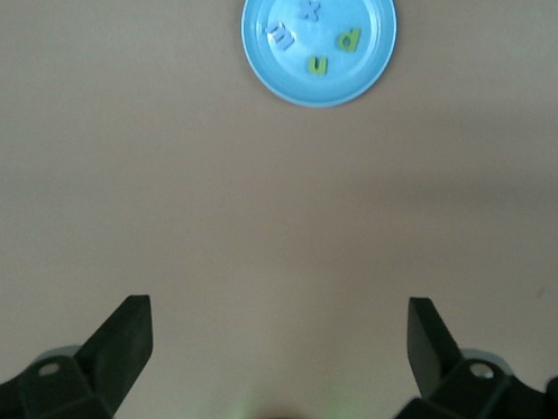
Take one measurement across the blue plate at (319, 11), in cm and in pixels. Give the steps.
Physical size ≈ 19.9 cm
Opposite edges: (241, 26), (395, 26)
Apparent size = 395 - 241 = 154 px
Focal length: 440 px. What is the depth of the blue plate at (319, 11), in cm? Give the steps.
Distance from the camera = focal length * physical size / apparent size = 440 * 19.9 / 154 = 56.9 cm
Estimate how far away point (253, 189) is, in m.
0.631
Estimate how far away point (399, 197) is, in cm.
62.5
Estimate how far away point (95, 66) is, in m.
0.607
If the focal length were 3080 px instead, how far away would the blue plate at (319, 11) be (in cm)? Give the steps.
Distance from the camera = focal length * physical size / apparent size = 3080 * 19.9 / 154 = 398.0 cm
